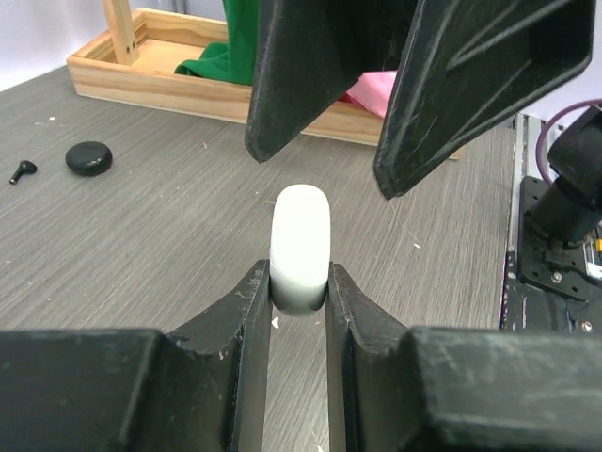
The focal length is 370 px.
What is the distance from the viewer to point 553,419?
0.030 meters

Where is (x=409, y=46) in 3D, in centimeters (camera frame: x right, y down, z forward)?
(2.8, -4.7, 9.6)

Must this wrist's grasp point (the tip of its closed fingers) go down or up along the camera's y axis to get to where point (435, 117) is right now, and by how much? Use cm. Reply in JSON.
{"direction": "up", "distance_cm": 4.7}

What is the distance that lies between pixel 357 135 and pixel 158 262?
323mm

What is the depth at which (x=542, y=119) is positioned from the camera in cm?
66.2

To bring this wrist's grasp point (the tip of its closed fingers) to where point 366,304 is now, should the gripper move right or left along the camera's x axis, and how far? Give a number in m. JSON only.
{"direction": "right", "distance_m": 0.020}

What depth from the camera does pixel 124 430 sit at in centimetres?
3.2

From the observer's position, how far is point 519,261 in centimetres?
40.2

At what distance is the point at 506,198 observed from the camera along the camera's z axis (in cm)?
48.6

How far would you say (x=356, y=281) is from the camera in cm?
36.6

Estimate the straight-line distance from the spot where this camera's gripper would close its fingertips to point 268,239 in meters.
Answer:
0.242

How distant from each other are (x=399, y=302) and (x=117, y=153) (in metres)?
0.376

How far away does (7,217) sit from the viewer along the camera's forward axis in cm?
36.9

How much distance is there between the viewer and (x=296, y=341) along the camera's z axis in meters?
0.316

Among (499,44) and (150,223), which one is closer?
(499,44)

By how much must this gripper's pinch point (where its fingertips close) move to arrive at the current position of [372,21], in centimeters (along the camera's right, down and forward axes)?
(3.4, -10.8, 1.2)

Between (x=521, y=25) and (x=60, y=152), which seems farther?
(x=60, y=152)

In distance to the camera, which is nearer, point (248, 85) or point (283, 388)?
point (283, 388)

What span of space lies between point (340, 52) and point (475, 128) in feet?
0.277

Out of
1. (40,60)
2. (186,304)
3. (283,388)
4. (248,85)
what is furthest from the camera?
(40,60)

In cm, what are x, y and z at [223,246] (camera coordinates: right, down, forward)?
(-7.9, 1.9, 37.7)

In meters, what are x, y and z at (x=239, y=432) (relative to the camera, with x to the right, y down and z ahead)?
(-0.013, 0.042, 0.075)

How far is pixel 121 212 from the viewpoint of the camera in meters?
0.391

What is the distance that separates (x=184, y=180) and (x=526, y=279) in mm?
395

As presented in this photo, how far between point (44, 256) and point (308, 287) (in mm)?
332

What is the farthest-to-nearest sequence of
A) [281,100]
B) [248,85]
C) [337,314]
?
[248,85]
[281,100]
[337,314]

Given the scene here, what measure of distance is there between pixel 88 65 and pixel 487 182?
22.43 inches
